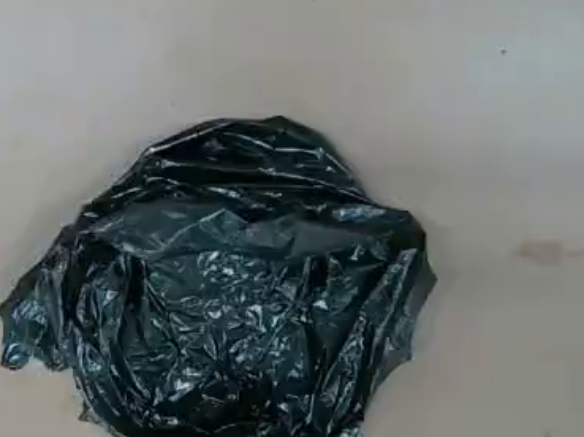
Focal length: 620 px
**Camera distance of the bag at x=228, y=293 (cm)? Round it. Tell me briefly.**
Its depth is about 59 cm.

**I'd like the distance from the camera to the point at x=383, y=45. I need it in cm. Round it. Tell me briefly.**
Somewhere near 58 cm.

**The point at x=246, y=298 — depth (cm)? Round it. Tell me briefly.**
The point at x=246, y=298 sits about 59 cm away.

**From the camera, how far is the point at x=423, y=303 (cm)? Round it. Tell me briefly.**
It's 57 cm away.

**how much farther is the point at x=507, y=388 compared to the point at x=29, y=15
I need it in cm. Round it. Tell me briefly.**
The point at x=507, y=388 sits 12 cm further back.

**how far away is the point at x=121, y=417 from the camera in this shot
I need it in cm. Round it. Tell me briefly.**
58 cm.

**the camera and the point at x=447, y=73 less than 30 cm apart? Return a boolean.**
False

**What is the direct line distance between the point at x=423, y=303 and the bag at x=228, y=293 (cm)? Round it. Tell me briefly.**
The distance is about 18 cm.

